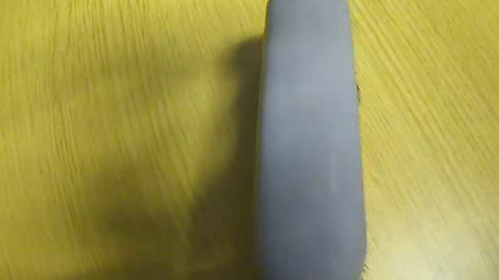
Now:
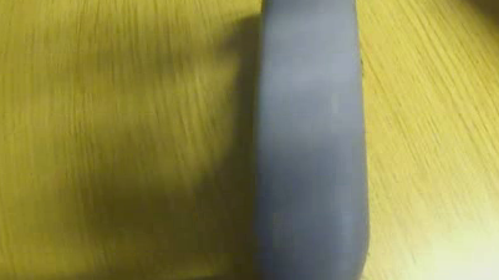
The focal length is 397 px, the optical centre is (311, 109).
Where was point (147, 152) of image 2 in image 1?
[125, 162]
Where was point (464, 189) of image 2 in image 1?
[419, 179]
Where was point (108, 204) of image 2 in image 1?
[98, 213]
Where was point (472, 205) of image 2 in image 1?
[427, 194]
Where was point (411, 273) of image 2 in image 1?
[375, 258]
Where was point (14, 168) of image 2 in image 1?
[3, 185]
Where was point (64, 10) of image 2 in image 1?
[37, 32]
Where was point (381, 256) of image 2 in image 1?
hidden
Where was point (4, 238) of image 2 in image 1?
out of view
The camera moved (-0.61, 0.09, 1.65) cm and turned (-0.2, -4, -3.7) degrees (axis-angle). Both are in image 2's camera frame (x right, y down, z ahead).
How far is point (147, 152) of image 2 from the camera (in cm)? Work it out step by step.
In image 1: (125, 162)
Lens distortion: too large to triangulate
Estimated depth: about 17.0 cm
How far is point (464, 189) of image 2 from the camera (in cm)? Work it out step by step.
In image 1: (419, 179)
Lens distortion: too large to triangulate
Estimated depth: about 16.6 cm
